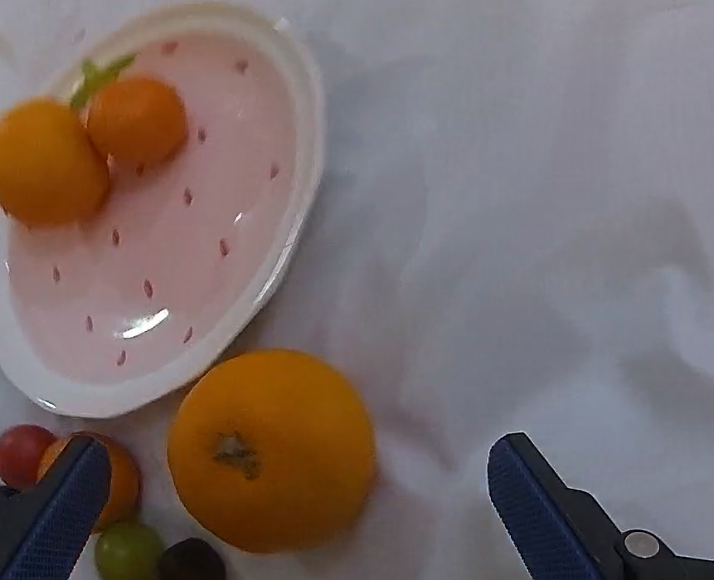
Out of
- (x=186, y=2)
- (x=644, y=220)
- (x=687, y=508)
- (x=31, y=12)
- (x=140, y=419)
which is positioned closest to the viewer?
(x=687, y=508)

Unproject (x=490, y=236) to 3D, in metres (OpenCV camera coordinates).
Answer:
(0.041, -0.016, 0.154)

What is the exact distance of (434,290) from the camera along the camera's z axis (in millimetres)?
158

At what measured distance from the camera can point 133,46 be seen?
22.7 centimetres

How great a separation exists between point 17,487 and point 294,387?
15.6 cm

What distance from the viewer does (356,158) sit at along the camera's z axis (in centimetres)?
18.0

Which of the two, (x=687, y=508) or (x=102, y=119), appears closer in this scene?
(x=687, y=508)

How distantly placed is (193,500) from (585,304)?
0.126 m

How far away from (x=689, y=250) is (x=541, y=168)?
5.3 centimetres

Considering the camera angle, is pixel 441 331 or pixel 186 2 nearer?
pixel 441 331

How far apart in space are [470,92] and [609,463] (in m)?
0.126

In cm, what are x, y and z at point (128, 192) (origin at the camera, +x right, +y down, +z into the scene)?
(-10.8, -4.8, 22.4)

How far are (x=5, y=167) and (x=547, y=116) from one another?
0.217m

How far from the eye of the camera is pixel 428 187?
0.166 metres

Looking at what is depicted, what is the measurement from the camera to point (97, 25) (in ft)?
0.837

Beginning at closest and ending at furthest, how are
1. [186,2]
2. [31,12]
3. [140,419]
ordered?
1. [140,419]
2. [186,2]
3. [31,12]

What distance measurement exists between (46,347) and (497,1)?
243 millimetres

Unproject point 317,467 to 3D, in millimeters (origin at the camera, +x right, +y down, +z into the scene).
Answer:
(-10, 46, 127)

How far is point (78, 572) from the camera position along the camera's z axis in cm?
17.8

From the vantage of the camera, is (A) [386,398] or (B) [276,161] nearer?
(A) [386,398]

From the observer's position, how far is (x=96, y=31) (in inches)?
9.98

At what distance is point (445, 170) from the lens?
16.5 centimetres

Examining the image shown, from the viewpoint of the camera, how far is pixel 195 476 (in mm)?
128
